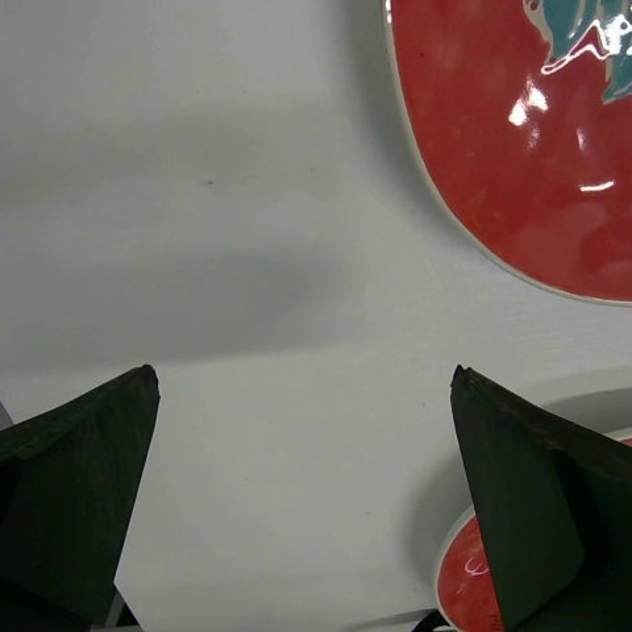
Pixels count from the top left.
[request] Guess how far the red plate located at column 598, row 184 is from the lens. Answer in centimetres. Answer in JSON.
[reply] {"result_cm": 17.6}
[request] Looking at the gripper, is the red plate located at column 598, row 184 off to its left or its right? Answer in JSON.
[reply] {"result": "right"}
